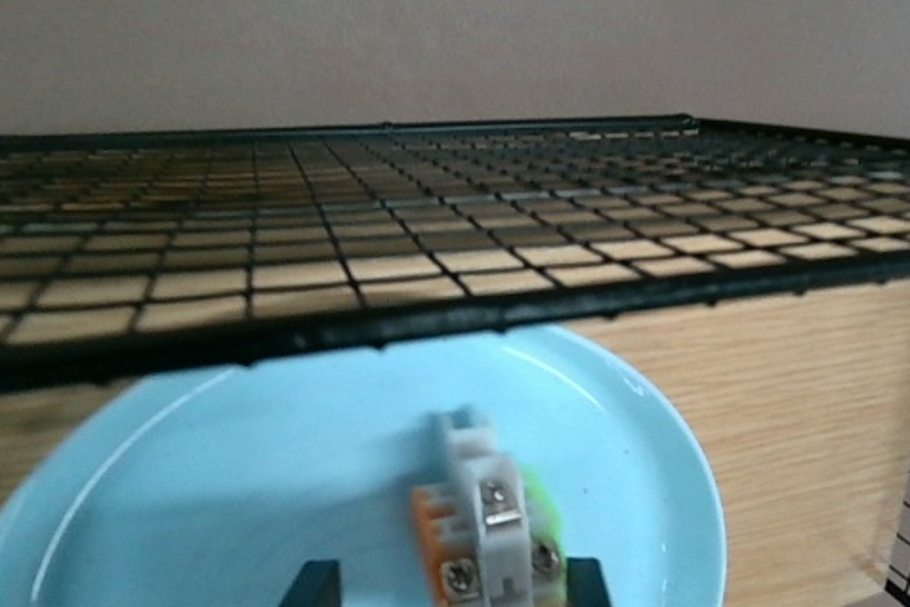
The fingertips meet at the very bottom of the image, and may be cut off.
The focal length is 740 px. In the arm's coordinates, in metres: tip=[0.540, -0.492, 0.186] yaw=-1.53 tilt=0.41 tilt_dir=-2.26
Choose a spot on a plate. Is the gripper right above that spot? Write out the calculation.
Plate: pixel (153, 544)
Spot straight below the gripper: (453, 599)
Offset right in the image ≈ -0.061 m
Offset up in the image ≈ 0.015 m
Image right, in the arm's axes = (cos(yaw), sin(yaw)) = (cos(-1.53), sin(-1.53)) = (0.041, -0.999)
Image up, in the arm's axes = (-sin(yaw), cos(yaw)) = (0.999, 0.041)
Move = offset right × image right + offset up × image up = -0.061 × (0.041, -0.999) + 0.015 × (0.999, 0.041) = (0.012, 0.062) m
Target = tip + move = (0.540, -0.492) + (0.012, 0.062) = (0.552, -0.430) m
Length of the move = √(0.012² + 0.062²) = 0.063 m
Lined up (within 0.02 m)? 0.063 ≥ 0.02, so no
